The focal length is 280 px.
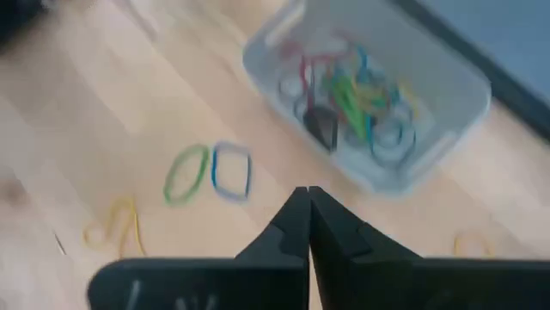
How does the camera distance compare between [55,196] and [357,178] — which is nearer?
[357,178]

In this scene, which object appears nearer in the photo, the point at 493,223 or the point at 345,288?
the point at 345,288

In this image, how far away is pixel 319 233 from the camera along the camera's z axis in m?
0.077

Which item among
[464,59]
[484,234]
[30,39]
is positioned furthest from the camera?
[30,39]

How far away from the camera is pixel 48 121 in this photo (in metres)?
0.347

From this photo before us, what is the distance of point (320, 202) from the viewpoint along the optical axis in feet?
0.280

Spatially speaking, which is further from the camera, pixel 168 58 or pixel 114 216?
pixel 168 58

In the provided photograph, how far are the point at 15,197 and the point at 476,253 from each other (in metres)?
0.527

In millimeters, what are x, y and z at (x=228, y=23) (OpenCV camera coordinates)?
(-58, -165, 353)

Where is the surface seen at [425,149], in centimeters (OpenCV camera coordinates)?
(16.0, -0.5, 29.2)

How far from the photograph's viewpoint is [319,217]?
77mm

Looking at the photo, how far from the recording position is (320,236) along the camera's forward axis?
0.075 meters

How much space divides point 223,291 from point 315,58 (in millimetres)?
330

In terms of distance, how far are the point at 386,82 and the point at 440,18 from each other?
0.101m

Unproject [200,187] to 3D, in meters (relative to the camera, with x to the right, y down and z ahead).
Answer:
(-0.084, 0.038, 0.321)

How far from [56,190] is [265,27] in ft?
1.015

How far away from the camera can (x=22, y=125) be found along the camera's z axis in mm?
348

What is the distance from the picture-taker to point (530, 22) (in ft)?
1.048

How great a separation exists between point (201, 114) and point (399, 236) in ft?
0.858

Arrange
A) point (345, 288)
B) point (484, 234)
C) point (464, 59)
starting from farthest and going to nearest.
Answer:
1. point (464, 59)
2. point (484, 234)
3. point (345, 288)

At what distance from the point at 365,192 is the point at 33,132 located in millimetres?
409

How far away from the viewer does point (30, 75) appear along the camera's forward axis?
0.360 m

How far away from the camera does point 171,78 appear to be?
1.135 feet
